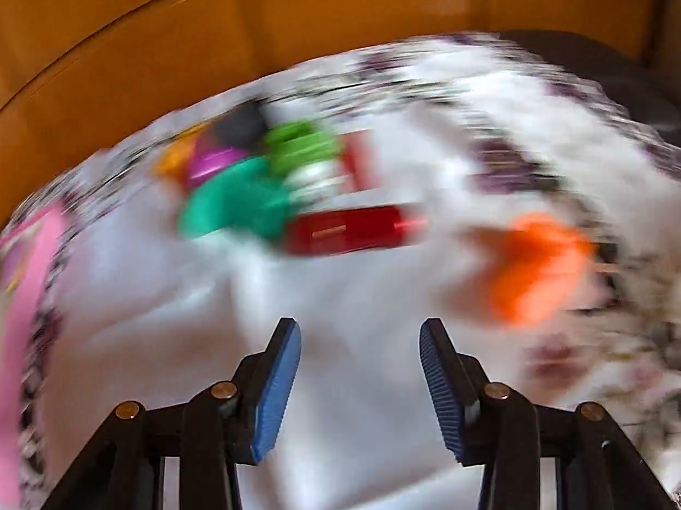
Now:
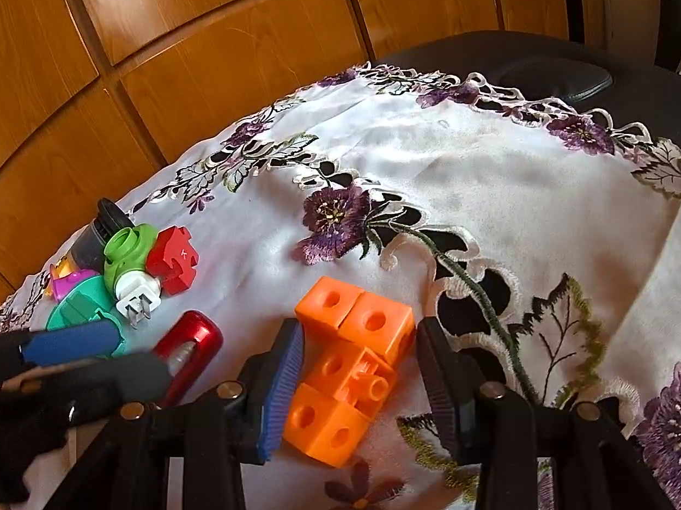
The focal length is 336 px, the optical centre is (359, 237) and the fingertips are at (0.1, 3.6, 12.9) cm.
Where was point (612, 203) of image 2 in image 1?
[677, 215]
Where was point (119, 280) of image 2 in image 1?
[298, 168]
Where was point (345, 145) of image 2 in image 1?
[494, 106]
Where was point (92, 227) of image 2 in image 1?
[241, 115]
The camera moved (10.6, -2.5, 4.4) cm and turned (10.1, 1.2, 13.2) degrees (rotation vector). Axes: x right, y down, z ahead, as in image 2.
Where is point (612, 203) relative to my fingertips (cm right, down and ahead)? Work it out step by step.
Same point in image 1: (677, 215)
Lens distortion: too large to triangulate
Estimated depth ~ 13.8 cm
Right of the camera ~ 13.2 cm
Down from the camera ~ -1.8 cm
Offset = (right, down, depth) - fingertips = (13.2, -1.8, 13.8) - (0.1, 3.6, 12.9) = (13.1, -5.4, 0.9) cm
Between the fingers? no
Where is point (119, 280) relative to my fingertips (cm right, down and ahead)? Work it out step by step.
Same point in image 1: (298, 168)
Lens distortion: too large to triangulate
Estimated depth ~ 16.9 cm
Right of the camera ~ -15.0 cm
Down from the camera ~ 2.7 cm
Offset = (right, down, depth) - fingertips = (-15.0, 2.7, 16.9) - (0.1, 3.6, 12.9) = (-15.1, -0.9, 4.0) cm
Between the fingers? no
